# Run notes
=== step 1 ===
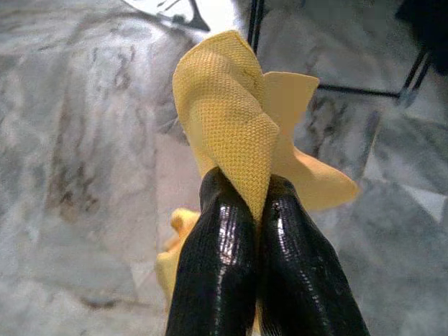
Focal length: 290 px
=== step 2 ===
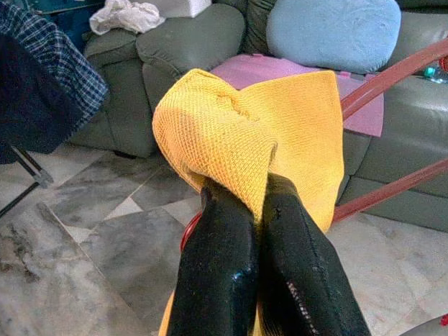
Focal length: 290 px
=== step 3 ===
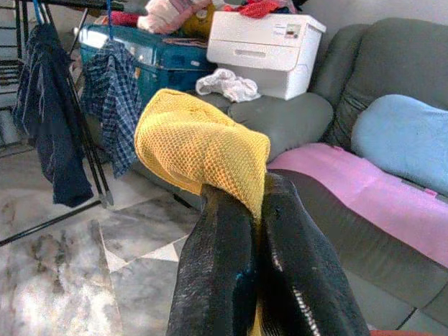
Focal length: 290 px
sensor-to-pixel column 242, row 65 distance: 1.06 meters
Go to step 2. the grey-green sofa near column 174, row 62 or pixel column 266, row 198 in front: pixel column 266, row 198
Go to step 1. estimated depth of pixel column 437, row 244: 0.80 meters
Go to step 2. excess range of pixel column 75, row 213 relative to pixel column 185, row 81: 0.99 meters
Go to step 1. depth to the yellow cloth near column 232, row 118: 0.08 meters
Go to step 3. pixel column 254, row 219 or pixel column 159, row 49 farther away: pixel column 159, row 49
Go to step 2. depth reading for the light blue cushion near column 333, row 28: 1.02 meters
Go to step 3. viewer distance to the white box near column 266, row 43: 1.01 meters
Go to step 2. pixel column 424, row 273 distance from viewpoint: 0.94 meters
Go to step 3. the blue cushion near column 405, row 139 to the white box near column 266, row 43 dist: 0.59 meters
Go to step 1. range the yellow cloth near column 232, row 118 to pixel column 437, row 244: 0.96 meters
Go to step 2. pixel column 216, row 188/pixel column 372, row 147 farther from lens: pixel column 372, row 147
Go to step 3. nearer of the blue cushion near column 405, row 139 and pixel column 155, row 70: the blue cushion near column 405, row 139
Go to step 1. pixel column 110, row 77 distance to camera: 1.02 meters
